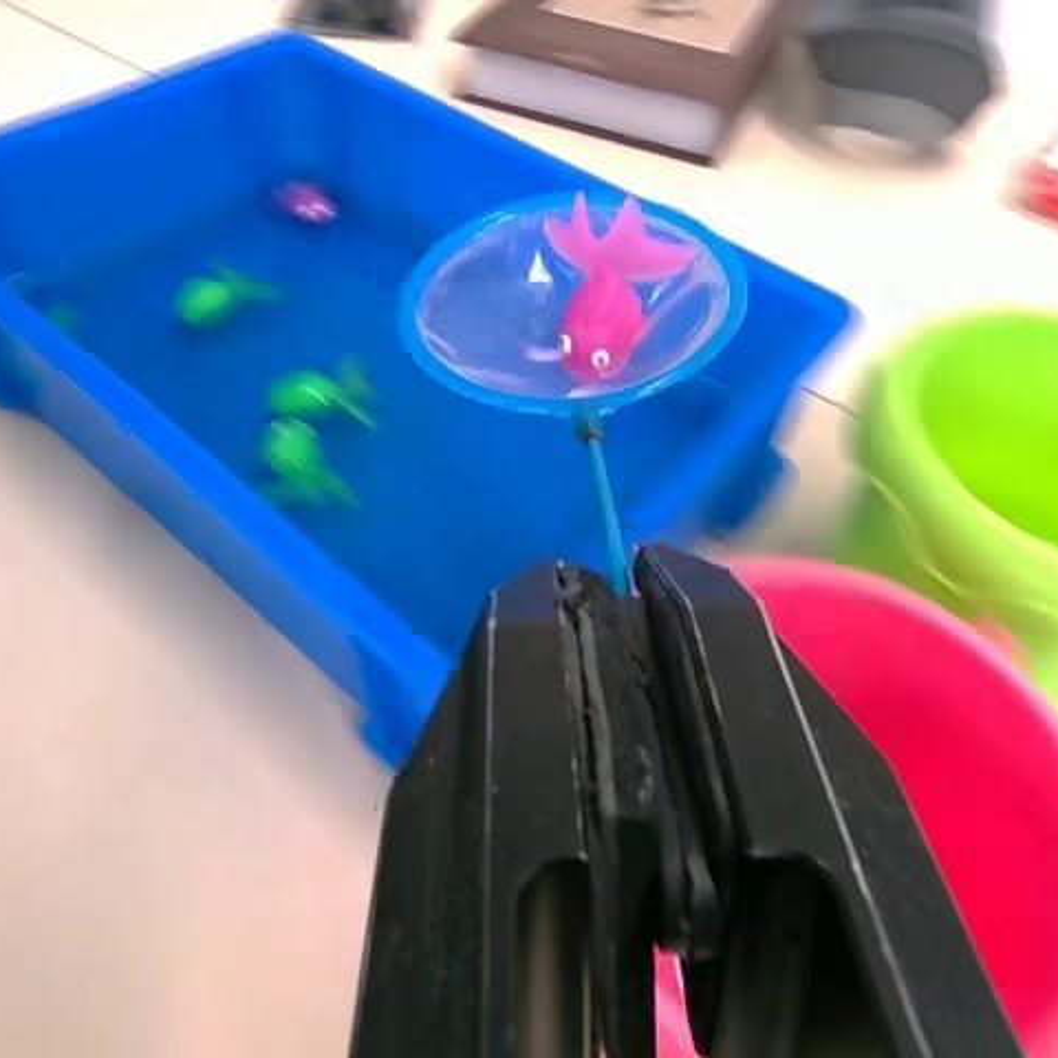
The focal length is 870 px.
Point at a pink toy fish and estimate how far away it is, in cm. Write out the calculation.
Position in the image: (605, 318)
Opposite edges: (561, 333), (640, 208)
Span in the image = √((640 - 561)² + (333 - 208)²) = 148 px
Real span ≈ 3.3 cm
Distance = focal length · real span / span in the image = 870 · 3.3 / 148 = 19.4 cm
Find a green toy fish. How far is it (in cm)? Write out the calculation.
Position in the image: (208, 298)
Opposite edges: (177, 313), (254, 280)
Span in the image = √((254 - 177)² + (313 - 280)²) = 84 px
Real span ≈ 3.6 cm
Distance = focal length · real span / span in the image = 870 · 3.6 / 84 = 37.3 cm
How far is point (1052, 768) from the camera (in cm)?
17.5
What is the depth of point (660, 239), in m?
0.192
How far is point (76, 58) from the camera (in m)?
0.509
